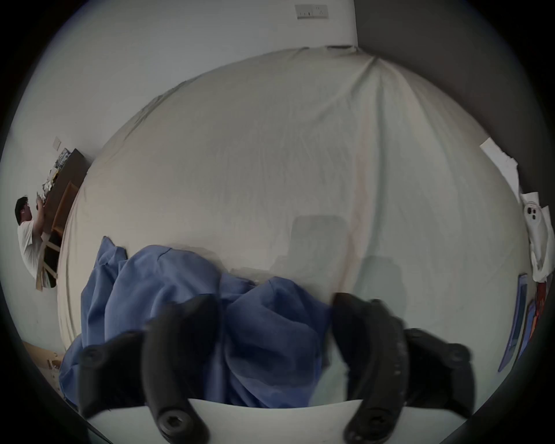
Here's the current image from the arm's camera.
Prompt: Distance from camera to the spot at (340, 241): does it exceed 30 cm? Return JSON.
Response: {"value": false}

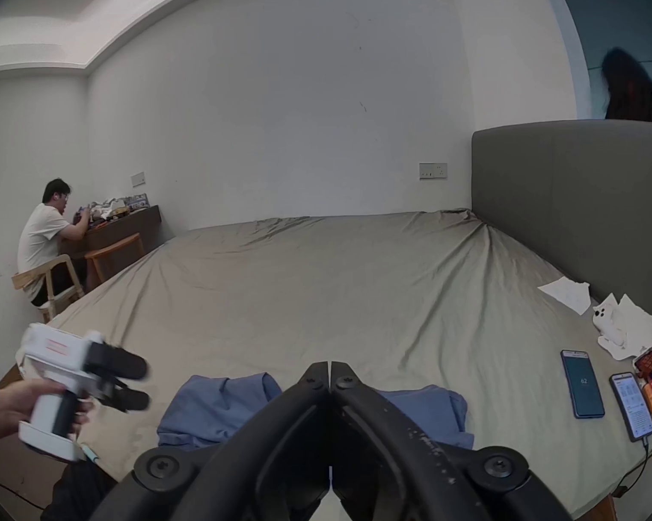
Prompt: Distance from camera to the spot at (297, 114): does it exceed 300 cm? Return JSON.
Response: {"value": false}

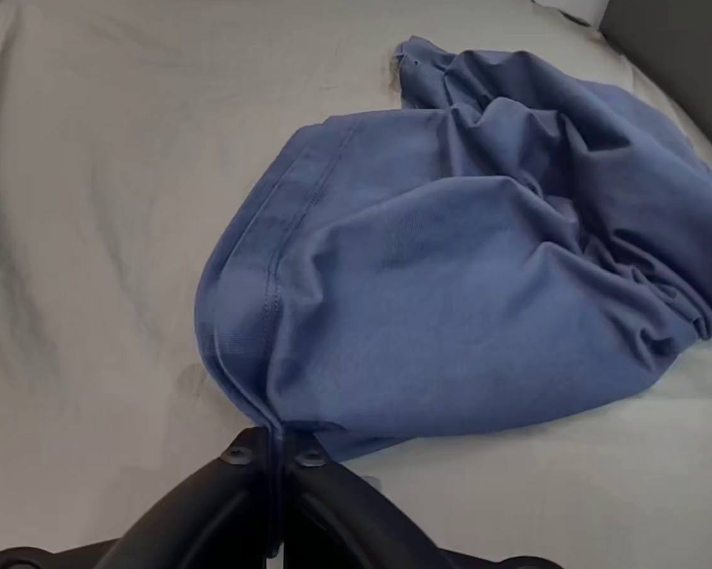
Prompt: Distance from camera to the spot at (295, 293): does it exceed 9 cm? Return JSON.
Response: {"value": true}

